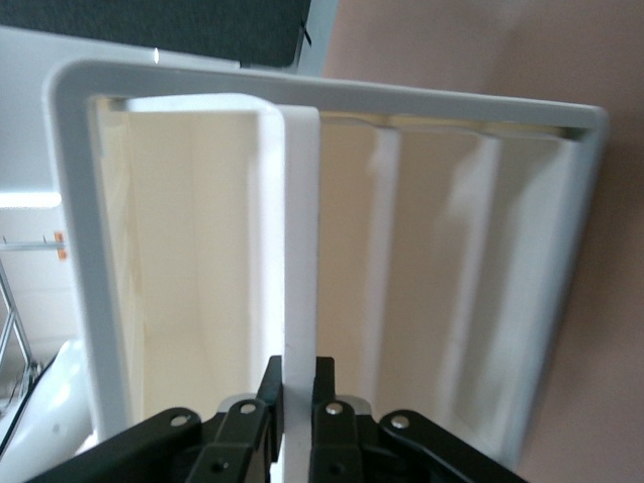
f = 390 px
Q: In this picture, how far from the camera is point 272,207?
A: approximately 4.8 in
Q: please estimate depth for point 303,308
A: approximately 4.9 in
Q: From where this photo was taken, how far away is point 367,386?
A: approximately 9.8 in
